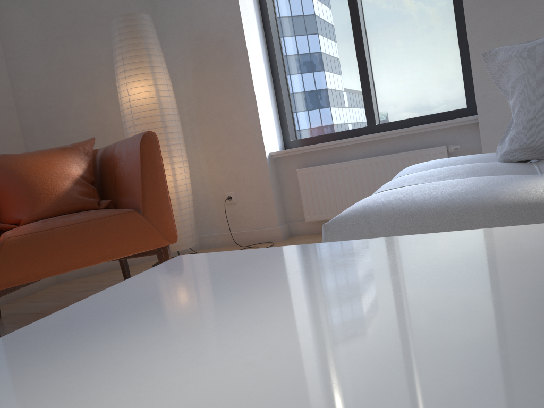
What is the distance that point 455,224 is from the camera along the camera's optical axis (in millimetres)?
988

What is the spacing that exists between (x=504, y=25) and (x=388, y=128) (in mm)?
902

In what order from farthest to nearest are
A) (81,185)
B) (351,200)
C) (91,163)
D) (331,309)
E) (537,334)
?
(351,200) > (91,163) > (81,185) > (331,309) > (537,334)

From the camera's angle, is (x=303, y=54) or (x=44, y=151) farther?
(x=303, y=54)

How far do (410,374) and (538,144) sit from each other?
1.42 meters

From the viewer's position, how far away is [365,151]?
9.90ft

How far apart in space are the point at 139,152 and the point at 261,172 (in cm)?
116

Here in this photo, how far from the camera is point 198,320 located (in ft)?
1.47

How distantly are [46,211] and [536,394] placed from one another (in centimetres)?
222

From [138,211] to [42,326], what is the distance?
1691mm

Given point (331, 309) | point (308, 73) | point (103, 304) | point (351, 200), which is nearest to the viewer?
point (331, 309)

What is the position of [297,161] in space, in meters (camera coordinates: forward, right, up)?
(3.21, 0.18, 0.29)

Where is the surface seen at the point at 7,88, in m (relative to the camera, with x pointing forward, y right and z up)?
(2.97, -1.67, 0.72)

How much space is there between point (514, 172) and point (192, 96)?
7.86 ft

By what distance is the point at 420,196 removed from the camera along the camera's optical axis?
1108mm

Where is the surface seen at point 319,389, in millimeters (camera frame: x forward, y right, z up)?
(281, 28, -111)

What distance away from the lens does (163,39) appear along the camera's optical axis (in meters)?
3.30

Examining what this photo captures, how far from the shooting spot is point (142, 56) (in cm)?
278

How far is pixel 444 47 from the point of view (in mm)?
3019

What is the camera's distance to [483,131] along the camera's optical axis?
259cm

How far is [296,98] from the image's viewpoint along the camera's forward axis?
3.47m

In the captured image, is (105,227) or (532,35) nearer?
(105,227)

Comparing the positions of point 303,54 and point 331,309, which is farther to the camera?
point 303,54
